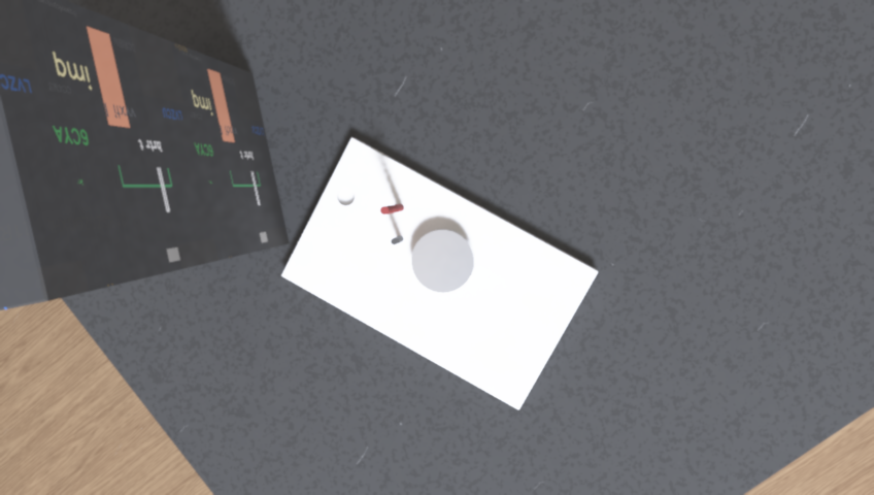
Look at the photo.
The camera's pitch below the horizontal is 81°.
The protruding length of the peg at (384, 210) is 5 centimetres.
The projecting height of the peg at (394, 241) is 2 centimetres.
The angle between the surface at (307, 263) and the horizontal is 0°.
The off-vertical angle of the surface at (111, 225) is 0°.
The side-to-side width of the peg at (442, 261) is 4 centimetres.
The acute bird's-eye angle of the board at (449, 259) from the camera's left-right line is 28°.
